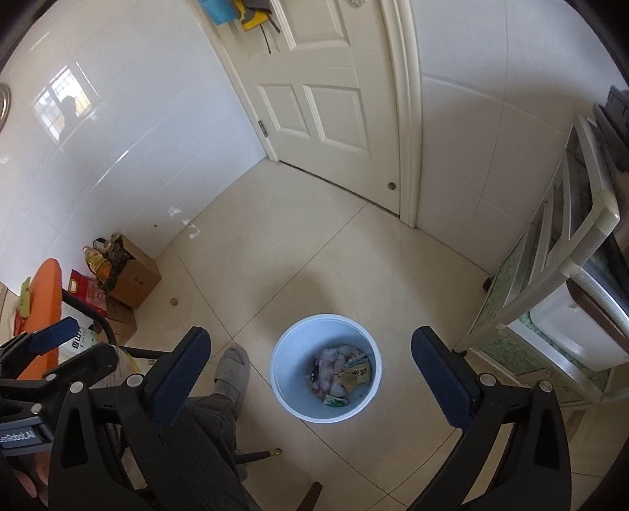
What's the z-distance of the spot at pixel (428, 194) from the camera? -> Approximately 67.7 cm
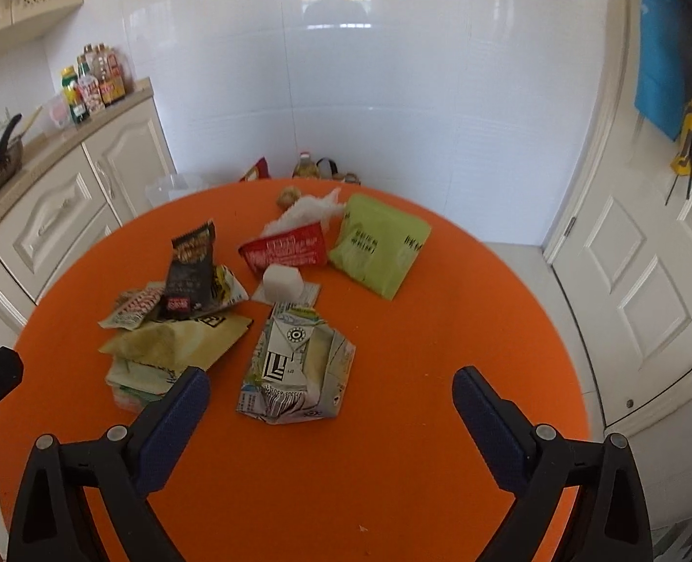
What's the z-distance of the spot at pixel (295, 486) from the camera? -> Approximately 13.2 cm
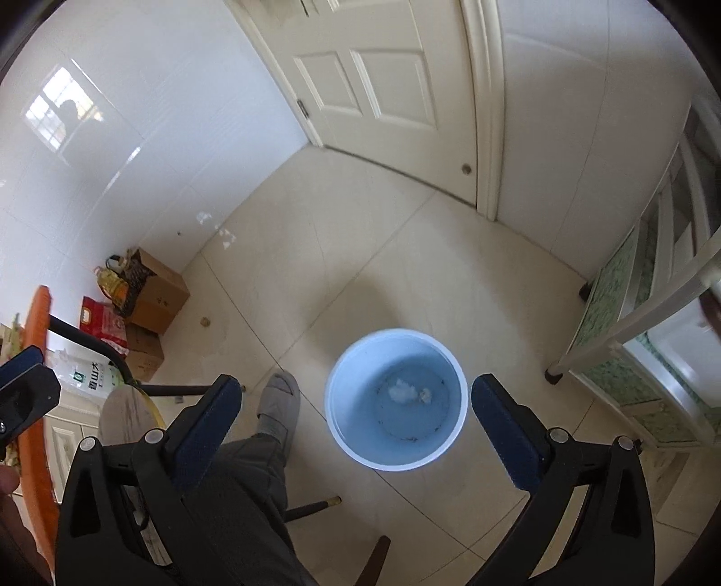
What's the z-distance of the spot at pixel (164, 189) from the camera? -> Approximately 87.9 cm
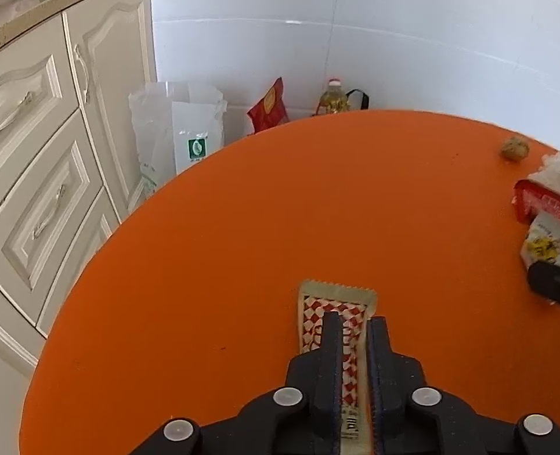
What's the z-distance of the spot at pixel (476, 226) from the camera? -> Approximately 20.0 cm
